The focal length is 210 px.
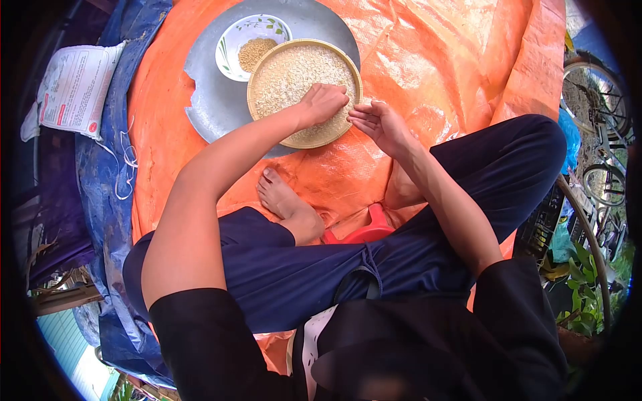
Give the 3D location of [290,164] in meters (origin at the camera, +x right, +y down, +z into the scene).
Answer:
(-0.100, -0.079, 0.539)

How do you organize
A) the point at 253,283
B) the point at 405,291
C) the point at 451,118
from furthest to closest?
the point at 451,118, the point at 405,291, the point at 253,283

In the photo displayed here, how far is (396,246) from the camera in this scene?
1.195ft

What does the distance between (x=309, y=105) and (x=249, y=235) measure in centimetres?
26.3

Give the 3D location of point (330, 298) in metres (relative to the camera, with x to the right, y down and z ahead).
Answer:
(0.003, 0.174, 0.309)

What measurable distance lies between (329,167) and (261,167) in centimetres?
18.7

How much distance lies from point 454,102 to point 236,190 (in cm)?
71.4

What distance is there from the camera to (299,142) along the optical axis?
0.487 meters

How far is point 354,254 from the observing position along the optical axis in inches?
14.30

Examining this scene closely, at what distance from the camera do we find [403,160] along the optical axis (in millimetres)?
336

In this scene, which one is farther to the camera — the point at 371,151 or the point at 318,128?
the point at 371,151

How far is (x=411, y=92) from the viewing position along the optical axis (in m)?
0.503

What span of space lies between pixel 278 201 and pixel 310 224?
0.107 metres

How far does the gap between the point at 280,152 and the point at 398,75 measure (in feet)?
1.299

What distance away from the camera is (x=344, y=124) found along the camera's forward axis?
49.3 centimetres

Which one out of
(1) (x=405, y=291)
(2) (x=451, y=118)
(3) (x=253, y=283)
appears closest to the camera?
(3) (x=253, y=283)

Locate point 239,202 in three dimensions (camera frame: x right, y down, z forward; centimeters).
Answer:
(-25.3, 2.4, 54.7)

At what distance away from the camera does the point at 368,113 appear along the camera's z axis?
40.2 cm

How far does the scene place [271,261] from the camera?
0.266m

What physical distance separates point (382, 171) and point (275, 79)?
379mm

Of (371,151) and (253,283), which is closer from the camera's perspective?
(253,283)

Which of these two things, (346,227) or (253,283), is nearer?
(253,283)

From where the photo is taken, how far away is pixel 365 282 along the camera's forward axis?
1.108 ft
